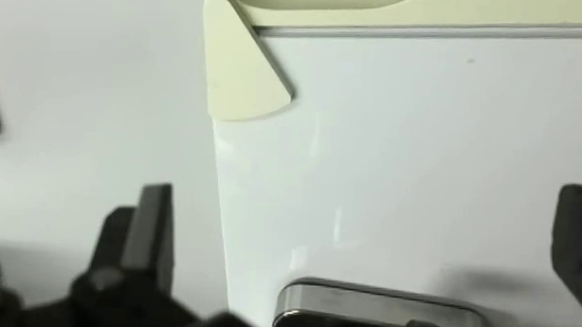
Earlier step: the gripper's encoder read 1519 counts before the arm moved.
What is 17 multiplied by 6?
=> 102
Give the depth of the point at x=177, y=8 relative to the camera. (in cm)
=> 72.3 centimetres
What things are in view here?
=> White panel, cream trim, silvery metal object, dark gripper fingers
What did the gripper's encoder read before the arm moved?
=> 1519 counts
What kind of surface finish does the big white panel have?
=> Smooth and glossy, with faint reflections
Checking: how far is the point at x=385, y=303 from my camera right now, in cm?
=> 68.5 centimetres
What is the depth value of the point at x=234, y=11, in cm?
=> 55.5 centimetres
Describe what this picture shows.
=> A dark gripper is in front of a glossy white panel with cream trim along its top and a rounded silvery metal object at the bottom.
